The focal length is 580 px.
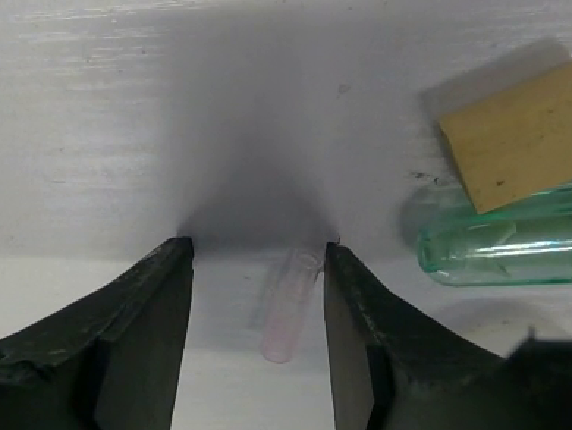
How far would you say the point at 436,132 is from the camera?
0.441 feet

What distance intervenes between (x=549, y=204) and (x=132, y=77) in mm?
101

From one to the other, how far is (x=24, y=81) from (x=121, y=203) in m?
0.036

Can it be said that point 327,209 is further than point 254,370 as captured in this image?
No

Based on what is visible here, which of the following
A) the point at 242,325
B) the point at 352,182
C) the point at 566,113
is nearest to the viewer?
the point at 566,113

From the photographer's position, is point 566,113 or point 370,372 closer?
point 370,372

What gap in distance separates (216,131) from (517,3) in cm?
7.1

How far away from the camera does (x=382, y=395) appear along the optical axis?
6.2cm

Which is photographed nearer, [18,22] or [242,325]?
[18,22]

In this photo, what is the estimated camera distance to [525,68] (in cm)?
12.6

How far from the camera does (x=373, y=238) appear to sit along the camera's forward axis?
149 mm

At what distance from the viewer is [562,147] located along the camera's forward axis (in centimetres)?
12.3

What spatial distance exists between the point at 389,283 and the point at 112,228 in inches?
2.94

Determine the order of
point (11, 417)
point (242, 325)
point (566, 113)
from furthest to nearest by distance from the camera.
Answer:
point (242, 325), point (566, 113), point (11, 417)

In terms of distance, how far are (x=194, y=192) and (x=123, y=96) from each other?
0.095ft

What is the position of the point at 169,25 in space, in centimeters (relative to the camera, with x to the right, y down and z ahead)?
(-2.5, -4.1, 12.1)

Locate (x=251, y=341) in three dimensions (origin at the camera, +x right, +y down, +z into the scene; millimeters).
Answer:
(-10, 36, 168)

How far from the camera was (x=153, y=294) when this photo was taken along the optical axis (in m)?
0.106

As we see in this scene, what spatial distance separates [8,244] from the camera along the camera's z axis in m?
0.150

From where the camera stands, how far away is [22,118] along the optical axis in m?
0.132

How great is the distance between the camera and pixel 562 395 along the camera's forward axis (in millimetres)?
33

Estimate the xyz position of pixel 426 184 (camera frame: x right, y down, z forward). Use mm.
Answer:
(34, -8, 141)
